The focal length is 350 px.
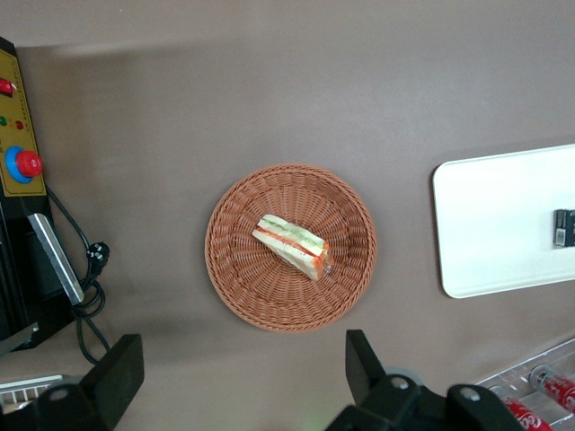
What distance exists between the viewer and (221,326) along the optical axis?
2.165 feet

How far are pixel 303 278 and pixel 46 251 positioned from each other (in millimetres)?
419

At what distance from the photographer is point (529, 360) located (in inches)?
27.87

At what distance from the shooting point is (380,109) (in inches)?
25.18

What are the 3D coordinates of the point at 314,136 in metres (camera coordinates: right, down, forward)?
(0.046, -0.152, 0.637)

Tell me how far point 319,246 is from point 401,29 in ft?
1.409

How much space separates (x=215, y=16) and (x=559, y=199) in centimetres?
73.3

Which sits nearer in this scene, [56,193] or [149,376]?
[56,193]

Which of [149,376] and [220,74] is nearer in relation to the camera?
[220,74]

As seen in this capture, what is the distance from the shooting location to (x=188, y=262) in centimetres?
64.4

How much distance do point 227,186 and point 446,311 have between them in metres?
0.489

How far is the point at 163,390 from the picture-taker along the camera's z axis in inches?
26.16

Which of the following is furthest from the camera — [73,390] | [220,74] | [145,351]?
[145,351]

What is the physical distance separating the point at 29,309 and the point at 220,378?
34.4cm

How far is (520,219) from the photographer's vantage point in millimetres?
676

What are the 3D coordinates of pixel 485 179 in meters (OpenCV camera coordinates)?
(0.374, -0.078, 0.663)

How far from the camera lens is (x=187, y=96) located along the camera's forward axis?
61.5 cm

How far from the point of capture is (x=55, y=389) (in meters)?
0.101

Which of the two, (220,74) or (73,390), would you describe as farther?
(220,74)

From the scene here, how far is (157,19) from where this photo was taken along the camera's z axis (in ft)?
1.969

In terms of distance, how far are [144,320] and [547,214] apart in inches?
31.63

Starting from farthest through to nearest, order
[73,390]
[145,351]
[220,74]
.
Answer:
[145,351] → [220,74] → [73,390]

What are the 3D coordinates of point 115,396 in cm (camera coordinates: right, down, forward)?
(-6.0, 6.1, 11.9)
